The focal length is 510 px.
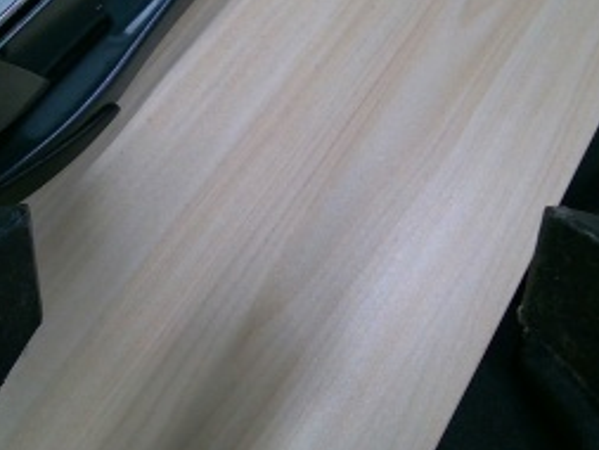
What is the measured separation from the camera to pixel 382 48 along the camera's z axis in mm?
191

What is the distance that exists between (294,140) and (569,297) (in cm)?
10.4

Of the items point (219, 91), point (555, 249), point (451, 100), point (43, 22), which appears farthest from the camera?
point (451, 100)

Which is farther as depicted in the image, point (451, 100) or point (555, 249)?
point (451, 100)

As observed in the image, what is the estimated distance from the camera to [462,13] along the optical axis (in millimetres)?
204

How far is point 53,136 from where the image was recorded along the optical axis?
14.2 centimetres

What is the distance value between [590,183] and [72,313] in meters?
0.240

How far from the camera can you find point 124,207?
154mm

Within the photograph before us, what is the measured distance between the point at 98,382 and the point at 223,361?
0.120 feet

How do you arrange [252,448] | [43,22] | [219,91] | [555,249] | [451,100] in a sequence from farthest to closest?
1. [451,100]
2. [219,91]
3. [252,448]
4. [43,22]
5. [555,249]

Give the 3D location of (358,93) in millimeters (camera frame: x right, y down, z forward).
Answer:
(20, -46, 184)

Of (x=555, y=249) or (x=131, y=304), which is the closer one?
(x=555, y=249)

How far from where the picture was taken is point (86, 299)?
0.476 ft

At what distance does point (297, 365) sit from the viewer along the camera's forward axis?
0.511ft

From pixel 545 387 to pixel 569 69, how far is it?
0.121 meters

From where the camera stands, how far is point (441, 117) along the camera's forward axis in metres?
0.190

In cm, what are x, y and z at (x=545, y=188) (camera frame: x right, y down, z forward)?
(8.7, -1.3, 19.3)

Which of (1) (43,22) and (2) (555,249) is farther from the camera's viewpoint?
(1) (43,22)

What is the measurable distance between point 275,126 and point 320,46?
0.037 meters

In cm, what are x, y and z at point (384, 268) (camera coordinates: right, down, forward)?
(2.7, 1.4, 17.0)

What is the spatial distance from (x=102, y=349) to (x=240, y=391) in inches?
1.65

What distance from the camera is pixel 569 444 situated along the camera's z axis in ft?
0.646

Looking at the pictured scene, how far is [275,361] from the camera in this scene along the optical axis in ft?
0.507
